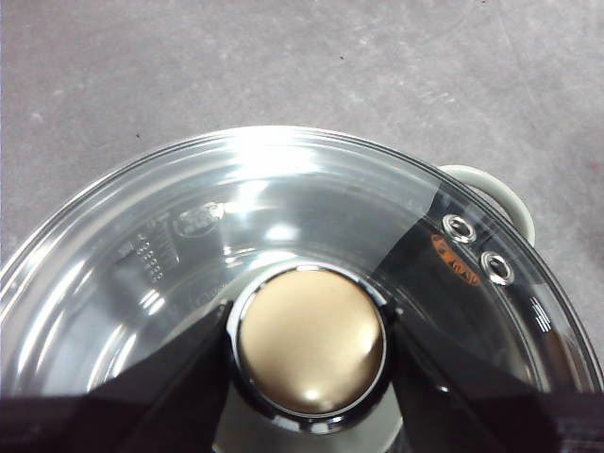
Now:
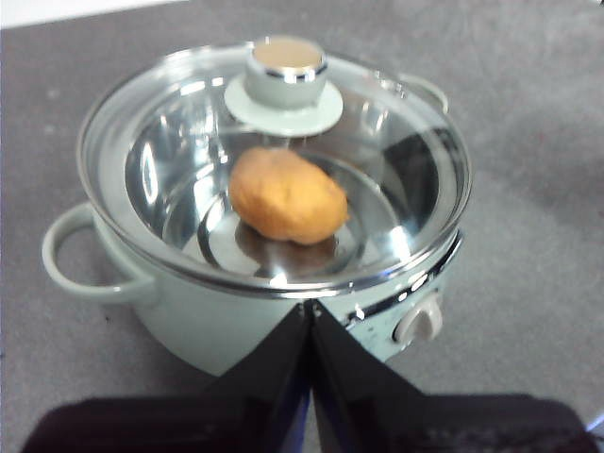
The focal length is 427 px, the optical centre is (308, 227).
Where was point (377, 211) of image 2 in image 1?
hidden
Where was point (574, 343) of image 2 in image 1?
out of view
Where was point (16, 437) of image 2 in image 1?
out of view
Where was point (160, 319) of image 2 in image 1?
out of view
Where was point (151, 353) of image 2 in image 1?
out of view
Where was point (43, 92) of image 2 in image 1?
out of view
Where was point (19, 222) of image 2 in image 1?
out of view
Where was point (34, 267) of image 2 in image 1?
out of view
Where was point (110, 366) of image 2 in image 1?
out of view
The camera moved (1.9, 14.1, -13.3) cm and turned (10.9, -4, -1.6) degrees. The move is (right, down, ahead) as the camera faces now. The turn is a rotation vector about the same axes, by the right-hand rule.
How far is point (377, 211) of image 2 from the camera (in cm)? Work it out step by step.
Same point in image 1: hidden, so can't triangulate
Depth ≈ 35.7 cm
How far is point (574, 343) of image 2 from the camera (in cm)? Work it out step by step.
Same point in image 1: out of view, so can't triangulate
Depth ≈ 35.2 cm
